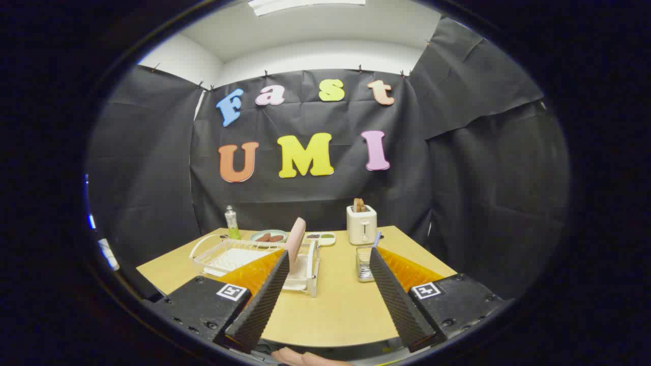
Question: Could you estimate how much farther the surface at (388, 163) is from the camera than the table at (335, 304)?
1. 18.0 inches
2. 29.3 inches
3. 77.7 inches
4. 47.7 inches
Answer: 2

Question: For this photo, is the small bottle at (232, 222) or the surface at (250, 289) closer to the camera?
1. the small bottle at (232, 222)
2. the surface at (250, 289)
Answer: 2

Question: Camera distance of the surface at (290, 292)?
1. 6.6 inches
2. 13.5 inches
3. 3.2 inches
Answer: 2

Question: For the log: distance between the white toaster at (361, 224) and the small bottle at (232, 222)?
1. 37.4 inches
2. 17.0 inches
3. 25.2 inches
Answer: 3

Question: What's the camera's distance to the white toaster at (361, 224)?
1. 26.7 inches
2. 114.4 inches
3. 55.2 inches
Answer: 1

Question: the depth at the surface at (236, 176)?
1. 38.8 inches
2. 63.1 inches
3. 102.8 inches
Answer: 1

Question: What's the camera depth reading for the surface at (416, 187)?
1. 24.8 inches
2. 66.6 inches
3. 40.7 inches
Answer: 3

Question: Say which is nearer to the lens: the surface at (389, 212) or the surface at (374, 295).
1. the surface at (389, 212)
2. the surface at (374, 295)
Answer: 2

